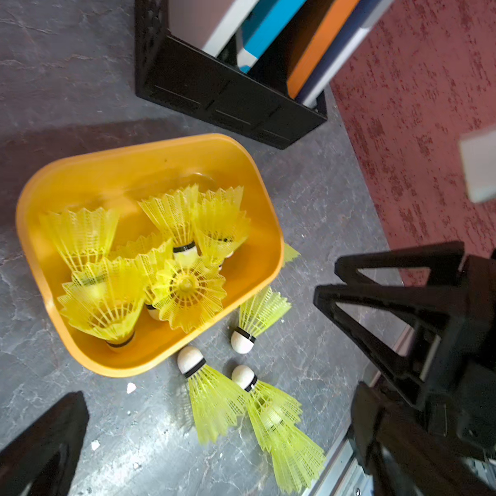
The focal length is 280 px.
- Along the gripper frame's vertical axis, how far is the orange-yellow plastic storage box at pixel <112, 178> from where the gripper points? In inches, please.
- up 0.9 in
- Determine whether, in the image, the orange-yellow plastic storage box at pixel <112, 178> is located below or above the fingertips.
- above
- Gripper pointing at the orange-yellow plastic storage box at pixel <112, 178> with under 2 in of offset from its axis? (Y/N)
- N
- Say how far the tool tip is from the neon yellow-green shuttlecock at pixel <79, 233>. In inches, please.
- roughly 7.0 in
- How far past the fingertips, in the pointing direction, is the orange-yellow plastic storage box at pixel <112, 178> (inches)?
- roughly 8.0 in
